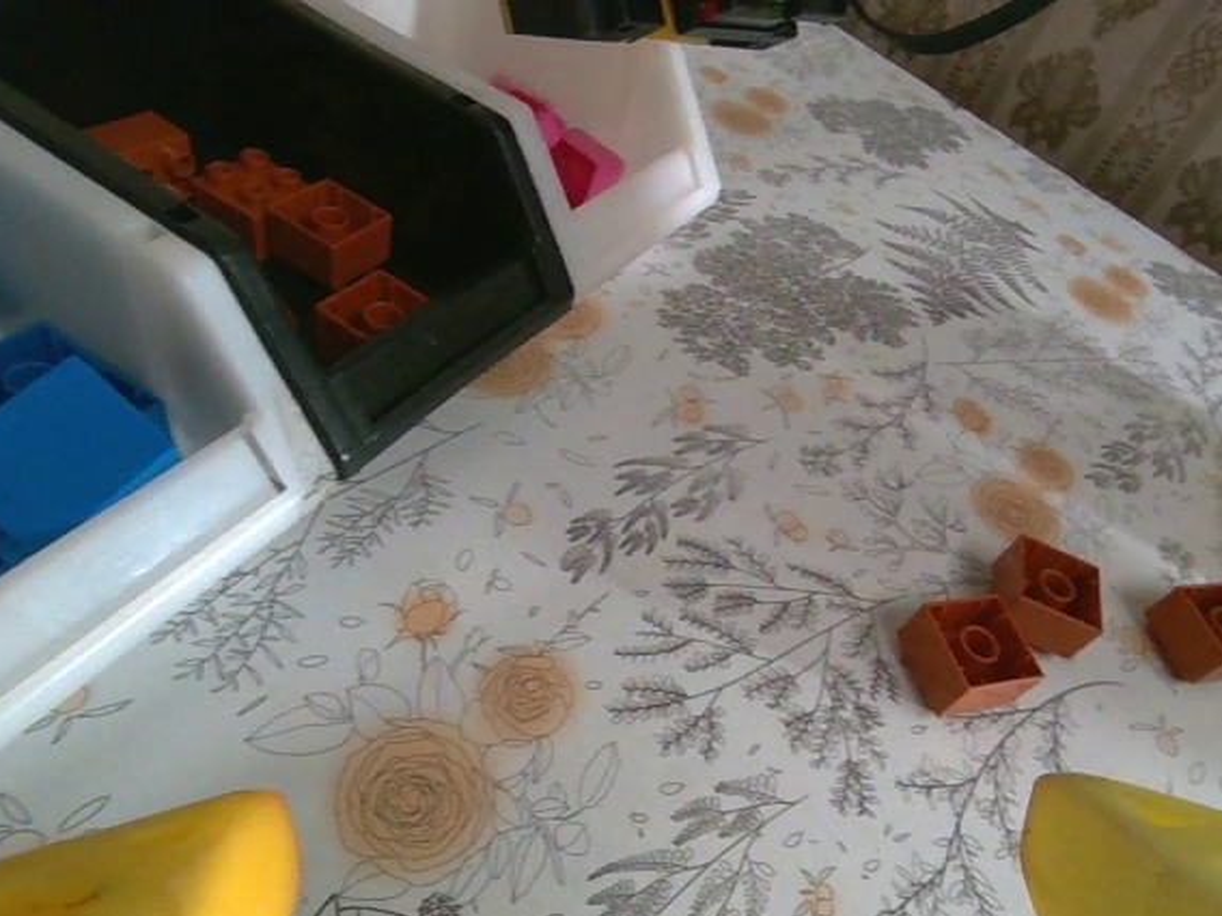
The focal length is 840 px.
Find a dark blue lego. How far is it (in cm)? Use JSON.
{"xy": [59, 453], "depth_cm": 19.0}
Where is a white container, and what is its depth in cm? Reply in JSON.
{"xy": [48, 246], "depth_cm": 22.1}
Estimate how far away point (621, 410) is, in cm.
32.3
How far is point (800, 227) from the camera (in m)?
0.447
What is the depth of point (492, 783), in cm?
22.2
